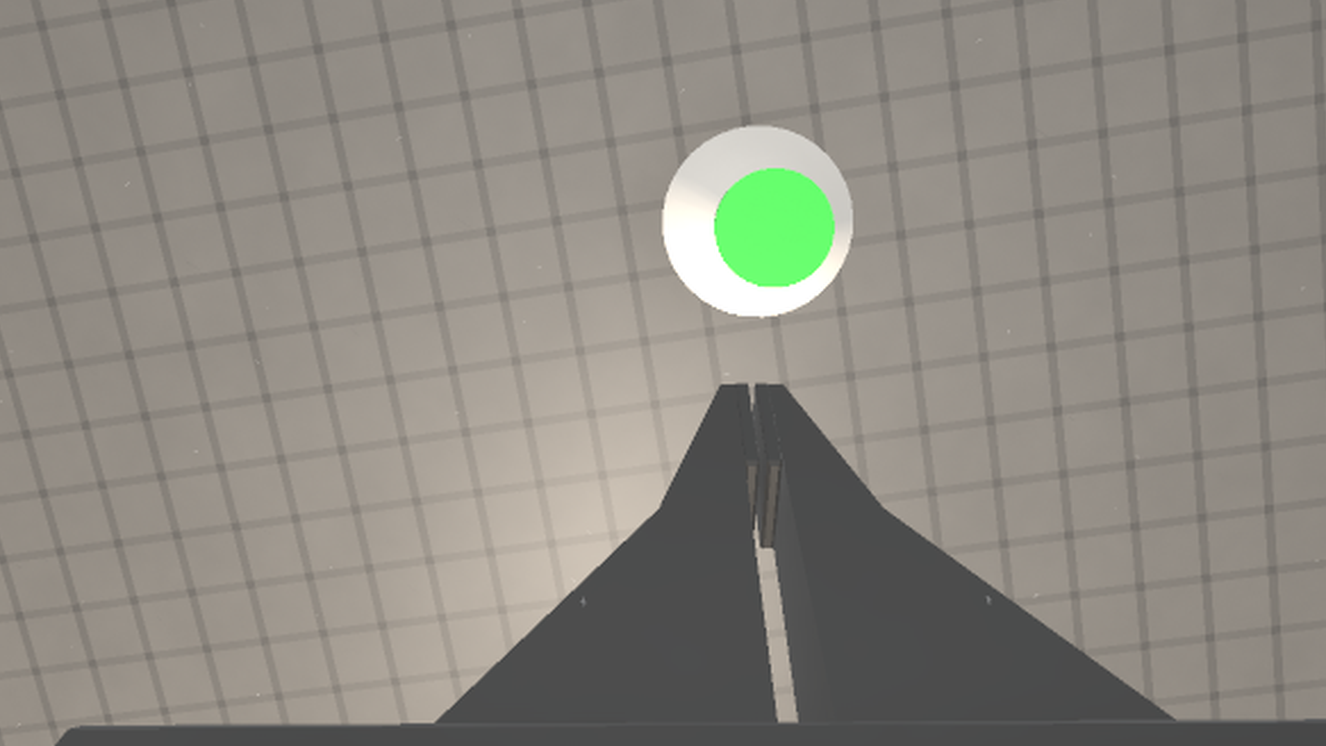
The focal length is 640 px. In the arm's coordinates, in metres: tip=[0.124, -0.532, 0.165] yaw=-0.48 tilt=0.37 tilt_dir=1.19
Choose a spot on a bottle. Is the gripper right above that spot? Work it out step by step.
Bottle: pixel (758, 221)
Spot straight below the gripper: (726, 305)
Gap right in the image ~ 0.005 m
Gap up in the image ~ 0.029 m
Image right, in the arm's axes = (cos(yaw), sin(yaw)) = (cos(-0.48), sin(-0.48)) = (0.887, -0.462)
Image up, in the arm's axes = (-sin(yaw), cos(yaw)) = (0.462, 0.887)
Move = gap right * image right + gap up * image up = 0.005 * (0.887, -0.462) + 0.029 * (0.462, 0.887) = (0.018, 0.023) m
Target = tip + move = (0.124, -0.532) + (0.018, 0.023) = (0.142, -0.509) m
Length of the move = sqrt(0.018**2 + 0.023**2) = 0.029 m
Lined up (within 0.02 m)? 0.029 >= 0.02, so no
